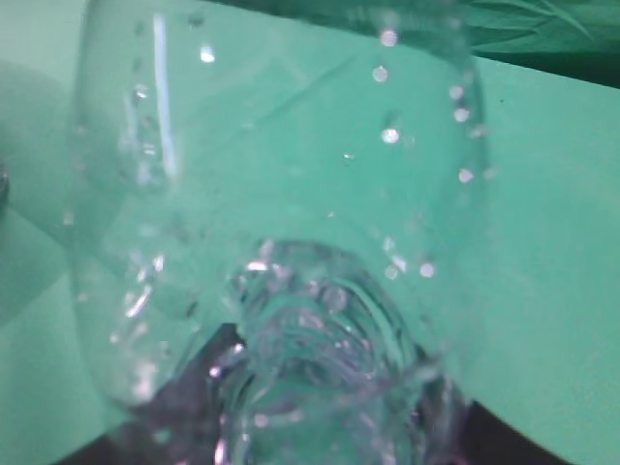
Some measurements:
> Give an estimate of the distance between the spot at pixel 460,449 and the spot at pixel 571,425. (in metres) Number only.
0.14
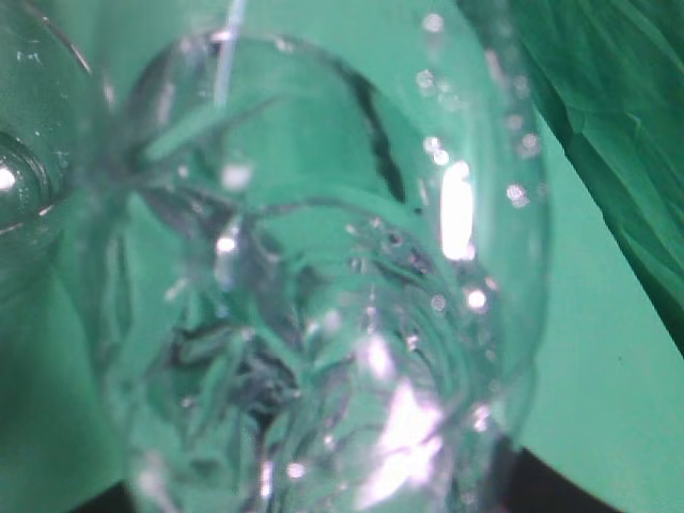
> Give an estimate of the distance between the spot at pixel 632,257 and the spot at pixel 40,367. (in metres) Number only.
0.41
